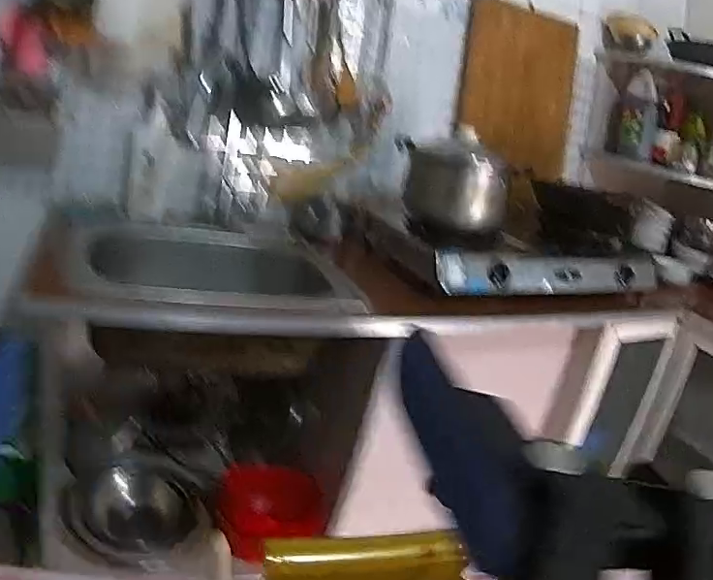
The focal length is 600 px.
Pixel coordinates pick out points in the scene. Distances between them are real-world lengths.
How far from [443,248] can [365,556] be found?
3.121 feet

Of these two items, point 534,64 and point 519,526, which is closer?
point 519,526

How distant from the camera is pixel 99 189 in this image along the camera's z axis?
1294 millimetres

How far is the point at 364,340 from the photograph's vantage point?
1.13 metres

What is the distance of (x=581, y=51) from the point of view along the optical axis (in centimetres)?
173.6

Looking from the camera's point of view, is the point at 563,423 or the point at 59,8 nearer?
the point at 59,8

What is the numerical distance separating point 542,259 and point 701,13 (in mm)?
1464

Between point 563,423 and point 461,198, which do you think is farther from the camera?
point 563,423

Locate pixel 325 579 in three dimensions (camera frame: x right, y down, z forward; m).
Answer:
(-0.007, 0.135, 0.258)

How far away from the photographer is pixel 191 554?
3.662 ft

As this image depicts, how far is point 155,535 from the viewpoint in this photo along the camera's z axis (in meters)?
1.13

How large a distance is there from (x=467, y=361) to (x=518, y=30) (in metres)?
0.98

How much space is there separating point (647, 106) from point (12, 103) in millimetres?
1781

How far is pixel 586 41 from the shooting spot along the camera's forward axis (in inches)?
68.16

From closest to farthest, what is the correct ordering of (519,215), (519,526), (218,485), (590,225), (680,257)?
(519,526), (218,485), (590,225), (519,215), (680,257)

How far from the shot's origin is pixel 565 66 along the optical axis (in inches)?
66.80

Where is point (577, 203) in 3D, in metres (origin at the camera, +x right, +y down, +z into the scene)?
(0.560, -0.190, 1.416)

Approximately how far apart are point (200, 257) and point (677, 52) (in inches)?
61.85

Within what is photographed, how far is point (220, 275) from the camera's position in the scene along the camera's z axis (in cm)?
109.0

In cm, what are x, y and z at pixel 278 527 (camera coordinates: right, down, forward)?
(-13.7, 50.0, 118.7)

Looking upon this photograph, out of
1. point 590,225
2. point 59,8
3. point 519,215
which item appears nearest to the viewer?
point 59,8

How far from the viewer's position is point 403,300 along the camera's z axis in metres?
1.13

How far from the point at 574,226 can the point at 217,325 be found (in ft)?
3.14
